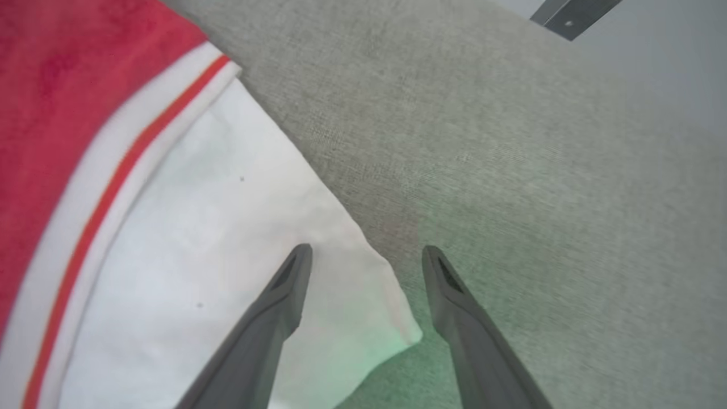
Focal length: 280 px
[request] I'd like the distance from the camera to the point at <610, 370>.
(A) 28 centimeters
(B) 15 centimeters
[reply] B
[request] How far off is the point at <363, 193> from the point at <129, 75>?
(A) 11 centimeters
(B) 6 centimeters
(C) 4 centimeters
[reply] A
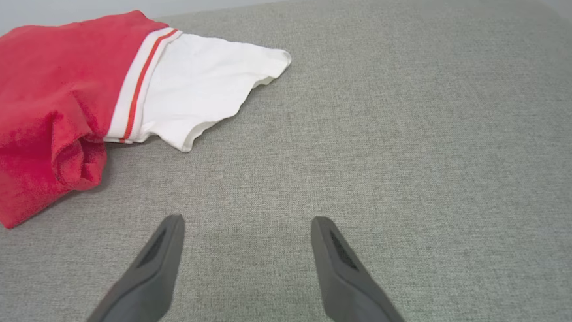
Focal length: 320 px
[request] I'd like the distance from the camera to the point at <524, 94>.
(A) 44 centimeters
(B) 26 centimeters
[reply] B
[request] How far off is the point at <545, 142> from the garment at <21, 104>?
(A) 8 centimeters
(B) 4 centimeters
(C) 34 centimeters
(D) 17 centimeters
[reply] C
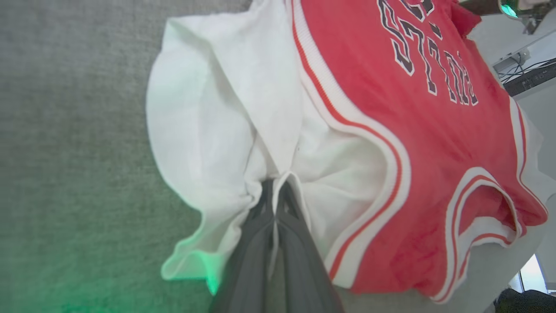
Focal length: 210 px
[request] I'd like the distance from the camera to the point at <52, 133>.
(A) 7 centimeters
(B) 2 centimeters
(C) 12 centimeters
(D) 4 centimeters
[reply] A
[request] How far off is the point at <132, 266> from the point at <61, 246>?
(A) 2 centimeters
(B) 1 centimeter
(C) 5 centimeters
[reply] A
